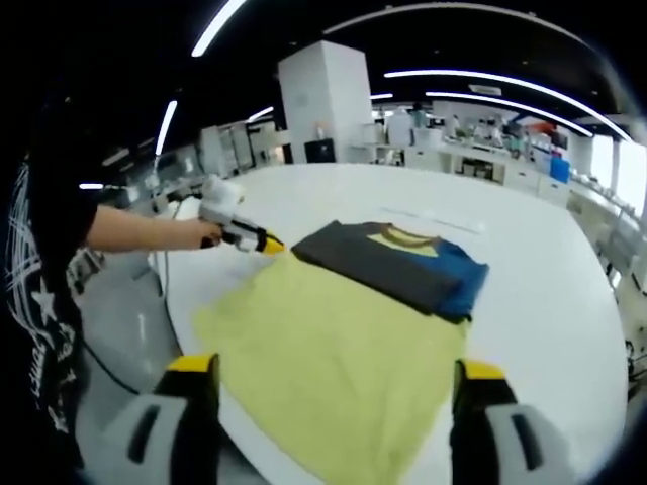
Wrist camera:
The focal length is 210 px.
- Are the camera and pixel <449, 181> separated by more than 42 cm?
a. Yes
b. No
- a
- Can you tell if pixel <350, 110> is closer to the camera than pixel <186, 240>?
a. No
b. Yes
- a
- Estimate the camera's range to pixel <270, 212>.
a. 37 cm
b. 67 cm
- b
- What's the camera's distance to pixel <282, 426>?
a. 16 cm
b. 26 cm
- a
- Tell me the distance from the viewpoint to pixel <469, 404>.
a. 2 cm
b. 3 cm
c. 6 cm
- c
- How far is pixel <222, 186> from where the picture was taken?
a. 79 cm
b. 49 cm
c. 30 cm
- c
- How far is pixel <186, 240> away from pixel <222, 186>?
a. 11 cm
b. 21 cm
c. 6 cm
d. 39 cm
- a
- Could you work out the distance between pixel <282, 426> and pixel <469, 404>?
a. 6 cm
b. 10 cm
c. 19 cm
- c
